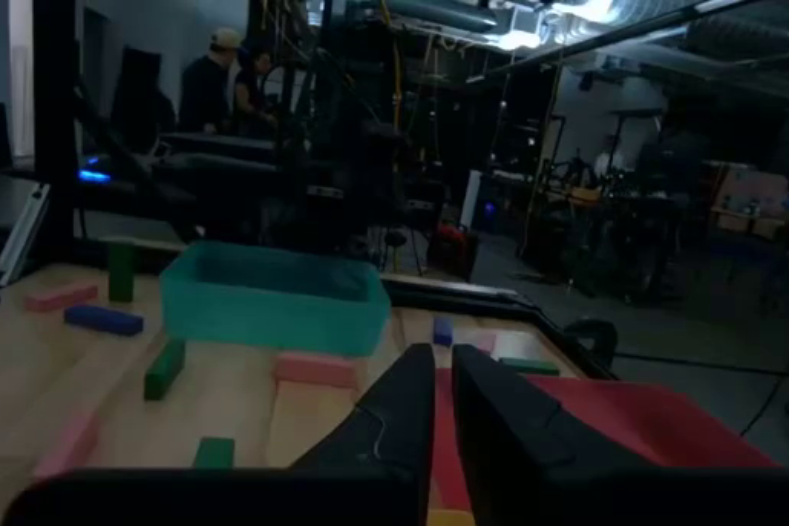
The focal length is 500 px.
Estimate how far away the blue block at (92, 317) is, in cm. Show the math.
Real size ~ 8.3 cm
Edges: (64, 311), (141, 328)
Size in pixels = sqrt((141 - 64)**2 + (328 - 311)**2) = 79 px
Distance = focal length * real size / size in pixels = 500 * 8.3 / 79 = 52.5 cm
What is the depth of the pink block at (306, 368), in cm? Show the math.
Real size ~ 8.0 cm
Edges: (277, 365), (356, 374)
Size in pixels = sqrt((356 - 277)**2 + (374 - 365)**2) = 80 px
Distance = focal length * real size / size in pixels = 500 * 8.0 / 80 = 50.0 cm
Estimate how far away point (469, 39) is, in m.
4.972
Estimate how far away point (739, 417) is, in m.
2.583
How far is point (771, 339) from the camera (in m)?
4.052
